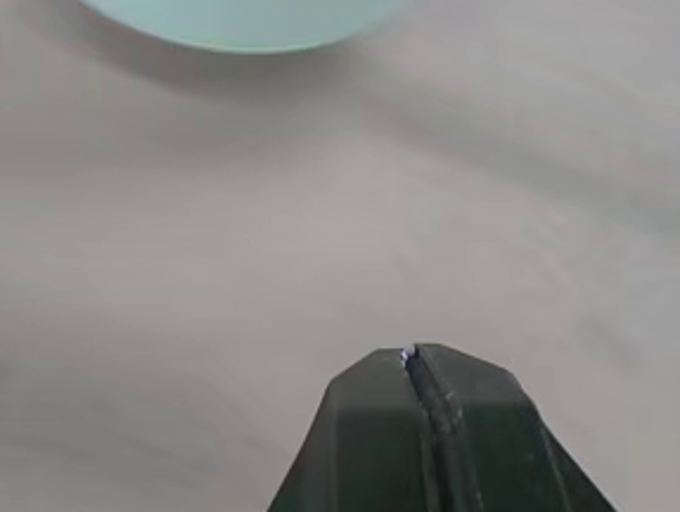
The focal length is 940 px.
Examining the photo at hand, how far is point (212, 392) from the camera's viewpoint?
15.5 cm

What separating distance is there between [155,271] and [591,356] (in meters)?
0.08

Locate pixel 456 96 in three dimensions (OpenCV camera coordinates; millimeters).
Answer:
(27, -36, 216)

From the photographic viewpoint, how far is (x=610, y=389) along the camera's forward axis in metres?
0.17

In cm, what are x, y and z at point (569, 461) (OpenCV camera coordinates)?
(1.8, 1.6, 7.1)

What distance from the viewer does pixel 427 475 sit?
2.71 inches

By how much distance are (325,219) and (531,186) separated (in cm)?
4.7

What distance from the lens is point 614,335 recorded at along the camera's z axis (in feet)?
0.58

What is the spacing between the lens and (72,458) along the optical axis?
143 millimetres

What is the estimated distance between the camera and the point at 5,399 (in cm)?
14.9

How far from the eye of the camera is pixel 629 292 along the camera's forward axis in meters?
0.19

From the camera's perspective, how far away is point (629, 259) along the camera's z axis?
0.629 ft

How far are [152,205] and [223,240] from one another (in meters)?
0.02

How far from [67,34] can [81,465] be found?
0.347 ft

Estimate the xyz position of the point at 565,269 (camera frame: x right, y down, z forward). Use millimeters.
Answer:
(45, 3, 187)

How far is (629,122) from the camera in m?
0.22
